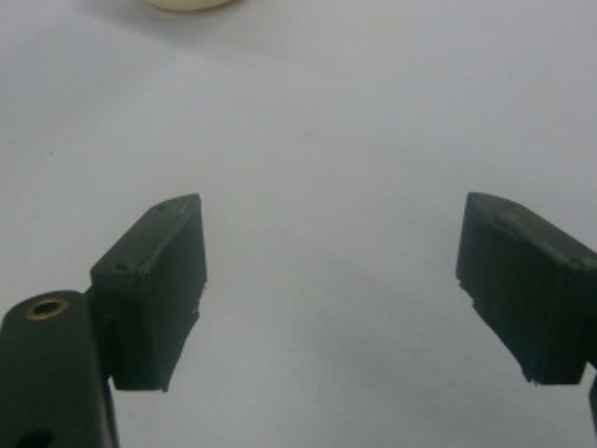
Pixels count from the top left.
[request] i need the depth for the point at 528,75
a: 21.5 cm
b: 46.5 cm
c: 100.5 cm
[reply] a
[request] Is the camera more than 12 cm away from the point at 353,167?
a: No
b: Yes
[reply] b
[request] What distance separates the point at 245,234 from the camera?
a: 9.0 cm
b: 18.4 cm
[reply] b
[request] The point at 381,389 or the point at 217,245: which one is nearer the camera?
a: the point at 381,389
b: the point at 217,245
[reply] a
